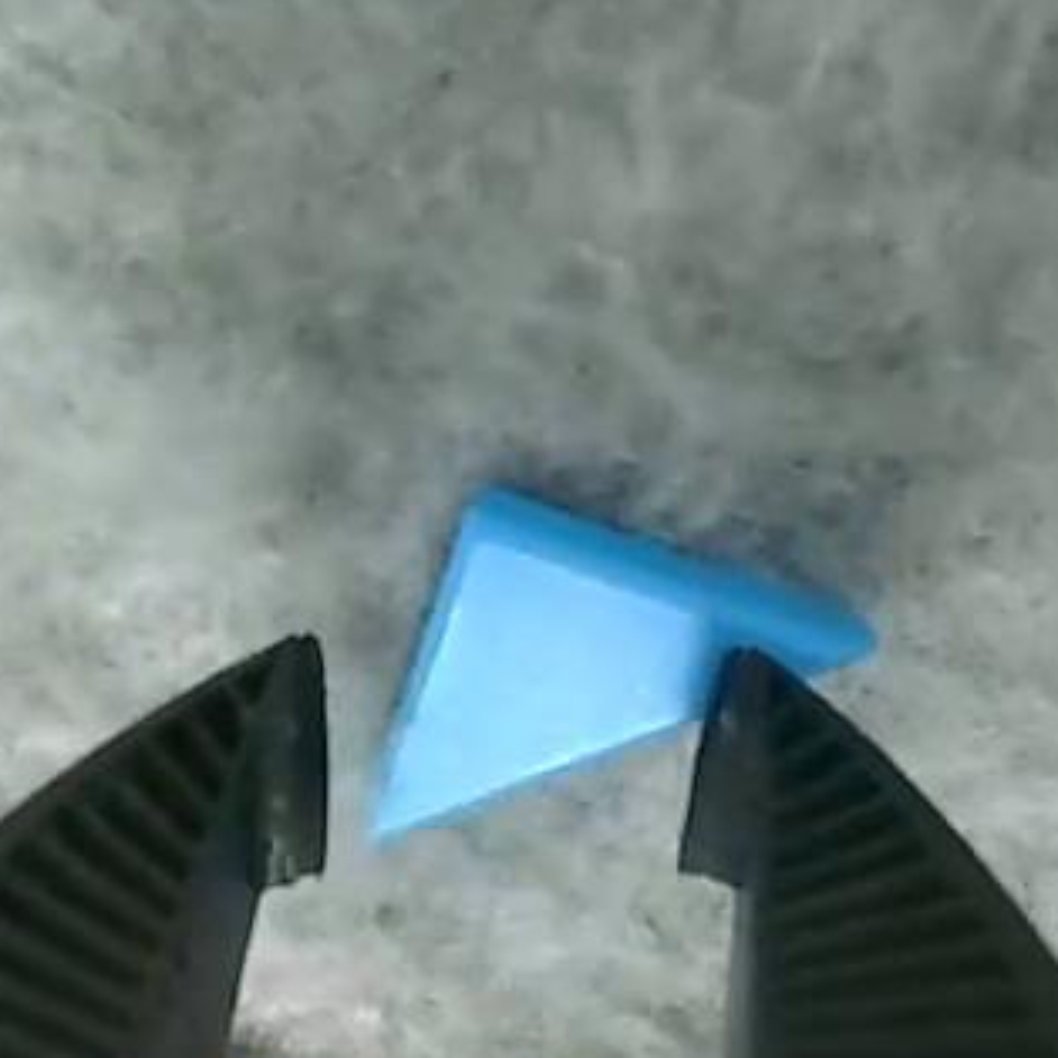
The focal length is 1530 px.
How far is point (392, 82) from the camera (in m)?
0.118
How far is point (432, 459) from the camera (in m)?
0.126
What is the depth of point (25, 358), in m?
0.135
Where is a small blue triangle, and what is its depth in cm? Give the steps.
Pixel: (561, 641)
Endpoints: (534, 504), (626, 747)
Apparent size = √((626 - 534)² + (747 - 504)²) = 260 px
Actual size ≈ 2.0 cm
Distance from the camera = focal length × actual size / apparent size = 1530 × 2.0 / 260 = 11.8 cm
